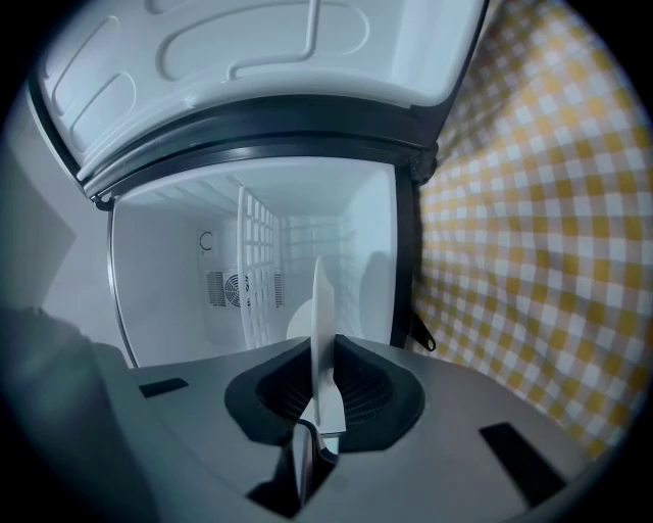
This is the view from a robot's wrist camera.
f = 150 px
(1) As seen in the photo, which lies farther from the camera: the point at [355, 262] or the point at [303, 294]?
(A) the point at [355, 262]
(B) the point at [303, 294]
Solution: B
(2) Is the point at [443, 148] nearer the camera than the point at [292, 402], or is it the reverse?
(A) the point at [292, 402]
(B) the point at [443, 148]
Solution: A
(3) Give me the depth of the point at [322, 193].
(A) 380 millimetres
(B) 211 millimetres
(C) 117 millimetres
(D) 685 millimetres
Solution: B
(4) What is the distance between the point at [322, 193] and the point at [292, 402], measured point to point?
(A) 228 millimetres
(B) 107 millimetres
Solution: A
(5) What distance separates the point at [344, 382] from the camera?
(A) 52 millimetres
(B) 84 millimetres
Solution: B
(6) How much distance separates the camera from the point at [259, 229]?
(A) 71 millimetres
(B) 236 millimetres
(C) 130 millimetres
Solution: B
(7) What's the length of the vector from the point at [443, 148] to the point at [259, 229]?
(A) 268 millimetres
(B) 893 millimetres
(C) 489 millimetres
Solution: A
